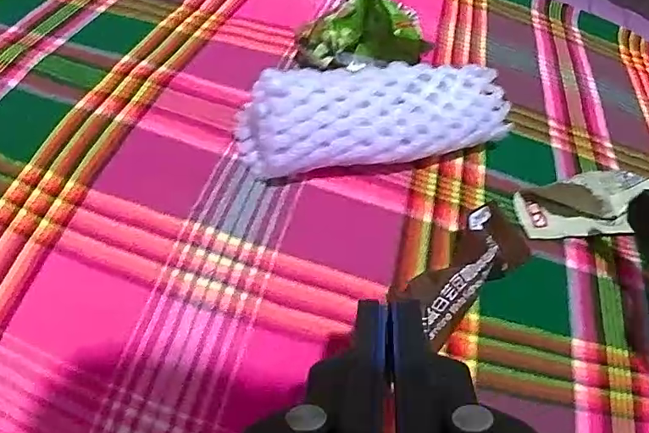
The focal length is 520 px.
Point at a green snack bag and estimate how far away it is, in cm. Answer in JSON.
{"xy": [365, 31], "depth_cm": 23.0}
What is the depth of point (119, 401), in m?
0.117
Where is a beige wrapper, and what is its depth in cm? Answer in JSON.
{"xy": [577, 201], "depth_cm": 21.1}
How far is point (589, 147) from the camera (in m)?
0.260
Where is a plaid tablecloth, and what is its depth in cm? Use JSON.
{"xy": [60, 197], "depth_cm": 15.6}
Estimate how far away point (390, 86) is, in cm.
19.4
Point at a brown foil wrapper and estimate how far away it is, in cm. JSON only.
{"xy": [467, 273], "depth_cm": 16.6}
